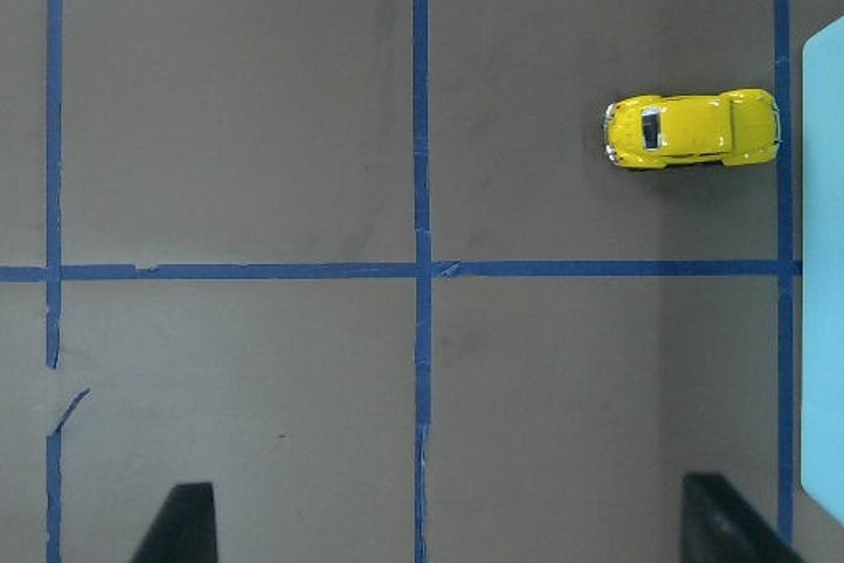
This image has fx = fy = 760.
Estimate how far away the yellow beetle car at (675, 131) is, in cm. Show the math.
Physical size ≈ 10.6 cm
Edges: (606, 136), (779, 125)
Size in pixels = √((779 - 606)² + (136 - 125)²) = 173 px
Depth = focal length × physical size / size in pixels = 760 × 10.6 / 173 = 46.6 cm
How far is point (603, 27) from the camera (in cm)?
50.7
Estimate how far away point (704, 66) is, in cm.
50.7
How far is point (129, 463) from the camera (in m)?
0.511
